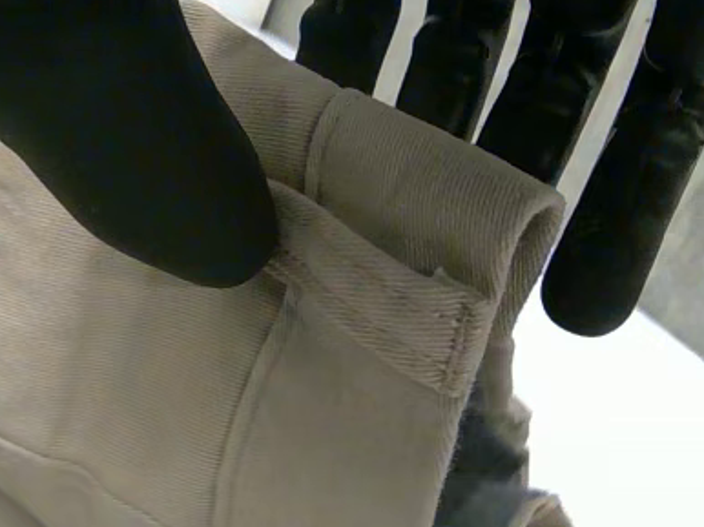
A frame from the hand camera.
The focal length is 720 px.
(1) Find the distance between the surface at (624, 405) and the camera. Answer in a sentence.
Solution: The camera sees the surface at (624, 405) at a depth of 50.4 centimeters.
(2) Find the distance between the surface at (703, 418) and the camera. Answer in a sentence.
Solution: The camera sees the surface at (703, 418) at a depth of 53.0 centimeters.
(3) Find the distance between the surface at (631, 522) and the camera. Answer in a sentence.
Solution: The camera sees the surface at (631, 522) at a depth of 39.7 centimeters.
